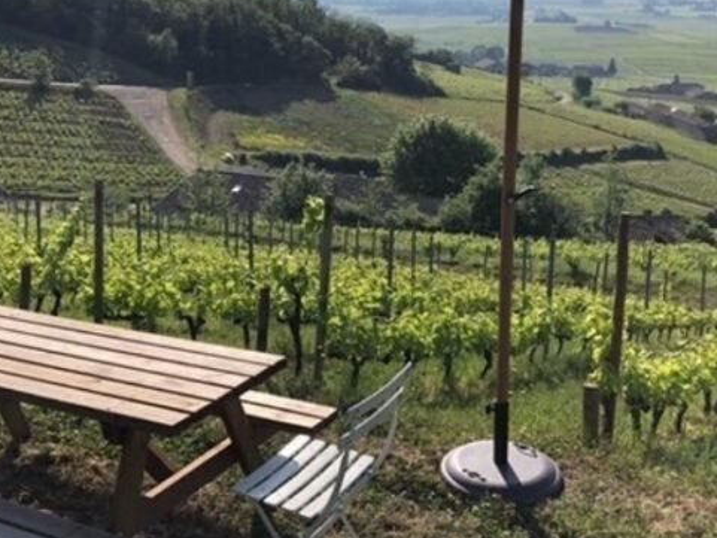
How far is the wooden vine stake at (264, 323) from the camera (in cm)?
568.8
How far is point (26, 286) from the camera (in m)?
6.17
